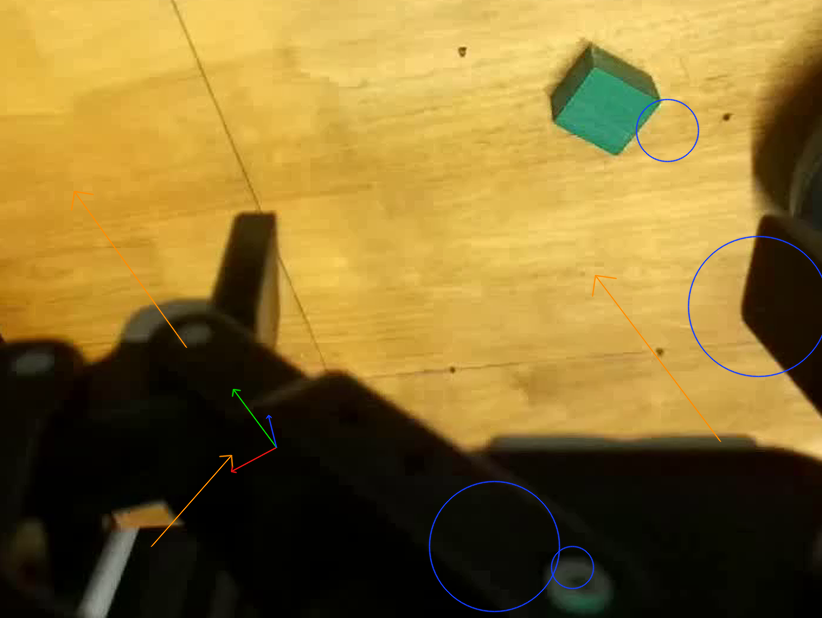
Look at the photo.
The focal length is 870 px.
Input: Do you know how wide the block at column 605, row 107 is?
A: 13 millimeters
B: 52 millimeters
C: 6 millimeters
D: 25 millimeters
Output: B
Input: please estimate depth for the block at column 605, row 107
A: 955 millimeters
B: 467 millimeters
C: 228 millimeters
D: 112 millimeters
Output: B
